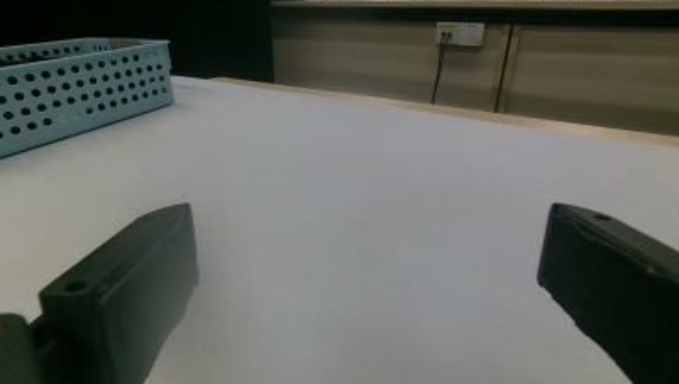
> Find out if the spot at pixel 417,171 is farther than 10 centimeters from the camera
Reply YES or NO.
YES
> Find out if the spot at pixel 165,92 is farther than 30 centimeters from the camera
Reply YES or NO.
YES
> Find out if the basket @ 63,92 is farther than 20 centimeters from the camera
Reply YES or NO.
YES
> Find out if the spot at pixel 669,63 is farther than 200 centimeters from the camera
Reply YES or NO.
NO
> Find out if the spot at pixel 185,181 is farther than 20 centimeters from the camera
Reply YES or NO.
YES
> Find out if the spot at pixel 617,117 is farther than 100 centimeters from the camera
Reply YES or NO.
YES
